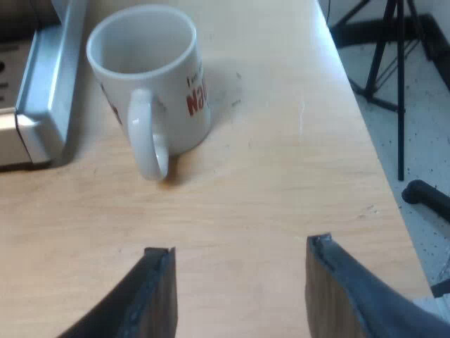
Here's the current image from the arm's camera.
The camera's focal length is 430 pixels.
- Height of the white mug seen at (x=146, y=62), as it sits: 0.095 m.
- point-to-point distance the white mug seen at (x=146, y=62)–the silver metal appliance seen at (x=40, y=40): 0.108 m.
